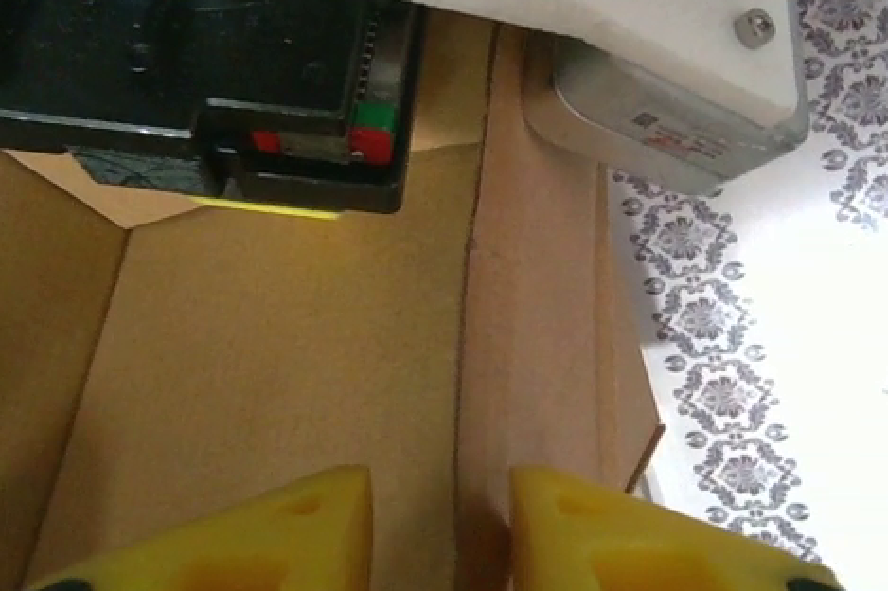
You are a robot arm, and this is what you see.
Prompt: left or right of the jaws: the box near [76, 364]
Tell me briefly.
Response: Going by the photo, left.

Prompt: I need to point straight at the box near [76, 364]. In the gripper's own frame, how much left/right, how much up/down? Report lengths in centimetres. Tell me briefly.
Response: The gripper should go 9.5 cm left and 4.7 cm down.

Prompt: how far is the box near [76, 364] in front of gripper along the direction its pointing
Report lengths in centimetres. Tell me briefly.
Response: Around 9.1 cm forward.

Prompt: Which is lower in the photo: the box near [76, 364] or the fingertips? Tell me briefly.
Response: The fingertips are lower in the photo.

